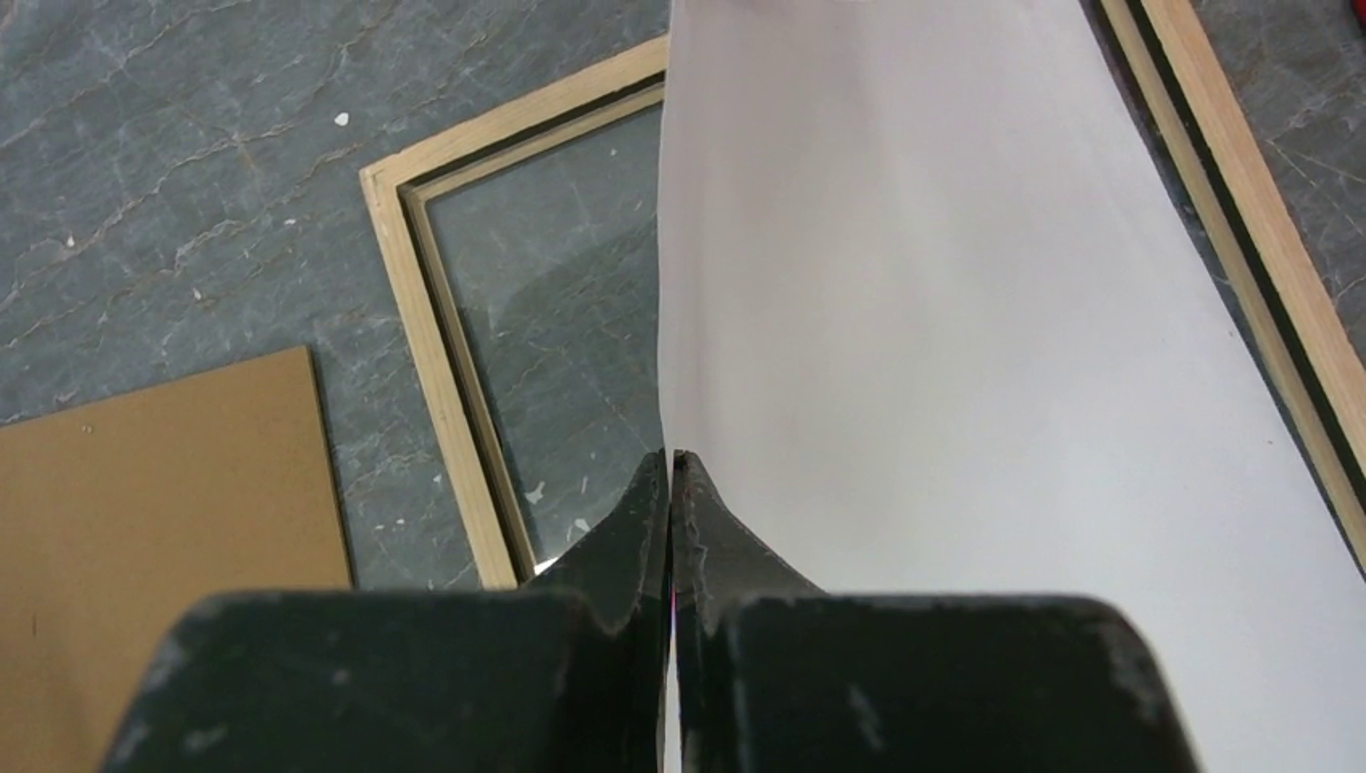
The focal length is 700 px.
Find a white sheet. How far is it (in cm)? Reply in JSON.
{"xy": [970, 406], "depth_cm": 27.0}
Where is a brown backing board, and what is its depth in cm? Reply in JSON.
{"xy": [168, 498], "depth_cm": 33.0}
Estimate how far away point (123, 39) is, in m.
0.35
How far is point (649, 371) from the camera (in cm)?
30.1
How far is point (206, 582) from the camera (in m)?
0.32
